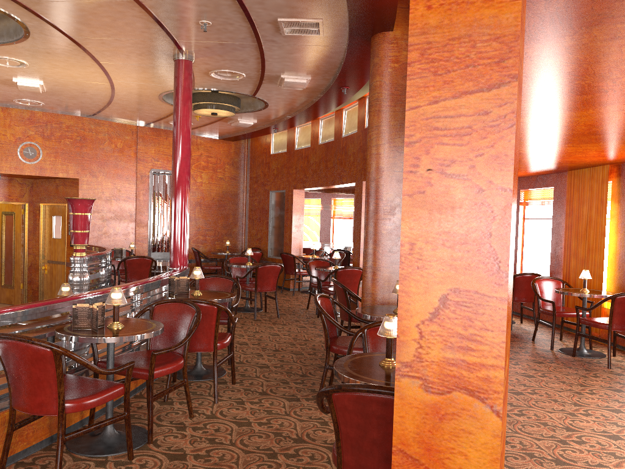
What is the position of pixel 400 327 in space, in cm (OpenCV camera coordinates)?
(23, 22, 140)

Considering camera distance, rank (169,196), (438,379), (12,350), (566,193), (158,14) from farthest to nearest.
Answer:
(169,196) → (566,193) → (158,14) → (12,350) → (438,379)

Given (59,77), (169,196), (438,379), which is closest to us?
(438,379)

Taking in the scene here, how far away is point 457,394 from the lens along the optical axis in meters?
1.34

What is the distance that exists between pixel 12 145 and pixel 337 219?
6.26 m

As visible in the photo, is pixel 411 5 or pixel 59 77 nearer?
pixel 411 5

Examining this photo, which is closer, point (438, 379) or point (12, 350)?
point (438, 379)

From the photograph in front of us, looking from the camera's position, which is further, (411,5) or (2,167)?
(2,167)

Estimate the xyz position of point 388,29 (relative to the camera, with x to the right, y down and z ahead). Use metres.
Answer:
(0.68, -1.90, 4.83)

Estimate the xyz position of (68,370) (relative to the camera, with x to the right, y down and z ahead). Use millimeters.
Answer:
(-1605, 842, 3553)

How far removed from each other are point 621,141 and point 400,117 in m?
2.06

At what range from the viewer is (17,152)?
30.0 feet

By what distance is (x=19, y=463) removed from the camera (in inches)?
120

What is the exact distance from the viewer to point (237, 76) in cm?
688

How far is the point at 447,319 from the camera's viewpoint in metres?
1.35

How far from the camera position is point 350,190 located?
38.7ft

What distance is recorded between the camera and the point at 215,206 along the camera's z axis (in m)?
11.9

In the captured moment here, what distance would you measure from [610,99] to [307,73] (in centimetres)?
386

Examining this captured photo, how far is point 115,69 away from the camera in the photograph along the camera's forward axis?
665 centimetres

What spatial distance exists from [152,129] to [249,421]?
810cm

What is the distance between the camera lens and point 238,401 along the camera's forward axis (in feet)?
13.8

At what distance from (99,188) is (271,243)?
3.65 m

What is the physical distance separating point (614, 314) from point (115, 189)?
842cm
